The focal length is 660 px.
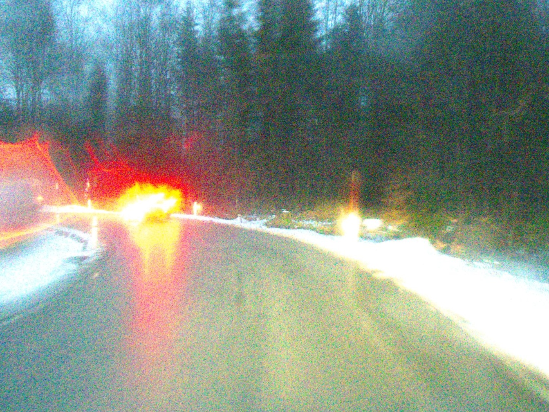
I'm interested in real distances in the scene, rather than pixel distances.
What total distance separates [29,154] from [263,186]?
88.7 ft

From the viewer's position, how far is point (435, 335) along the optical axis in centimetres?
733

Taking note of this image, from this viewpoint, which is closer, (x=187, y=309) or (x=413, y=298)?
(x=187, y=309)

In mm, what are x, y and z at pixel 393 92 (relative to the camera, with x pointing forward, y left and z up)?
(30225, -5502, 5016)

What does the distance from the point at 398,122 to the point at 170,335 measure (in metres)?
22.9

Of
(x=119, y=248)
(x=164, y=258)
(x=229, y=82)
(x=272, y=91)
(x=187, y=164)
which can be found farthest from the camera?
(x=187, y=164)

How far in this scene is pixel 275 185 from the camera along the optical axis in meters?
55.7

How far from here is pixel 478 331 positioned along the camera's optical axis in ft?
24.9

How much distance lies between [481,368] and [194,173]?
2667 inches

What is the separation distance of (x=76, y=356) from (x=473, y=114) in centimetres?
4134

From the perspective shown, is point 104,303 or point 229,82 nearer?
point 104,303

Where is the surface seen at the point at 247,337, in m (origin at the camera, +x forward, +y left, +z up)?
(7.27, 0.29, -1.37)

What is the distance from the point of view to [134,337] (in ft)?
24.4

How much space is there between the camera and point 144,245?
22.3m

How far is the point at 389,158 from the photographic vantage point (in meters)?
28.8

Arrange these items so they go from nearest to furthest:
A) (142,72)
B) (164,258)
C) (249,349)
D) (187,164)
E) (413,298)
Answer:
(249,349) < (413,298) < (164,258) < (142,72) < (187,164)

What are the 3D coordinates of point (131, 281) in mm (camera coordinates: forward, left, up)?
(12545, 2659, -1344)

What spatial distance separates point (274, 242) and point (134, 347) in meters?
14.2

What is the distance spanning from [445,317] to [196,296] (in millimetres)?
3855

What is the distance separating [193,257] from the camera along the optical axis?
16792mm

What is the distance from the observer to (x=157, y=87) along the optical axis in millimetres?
59973

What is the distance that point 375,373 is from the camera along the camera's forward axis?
5.89 meters

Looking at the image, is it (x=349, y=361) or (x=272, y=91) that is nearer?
(x=349, y=361)
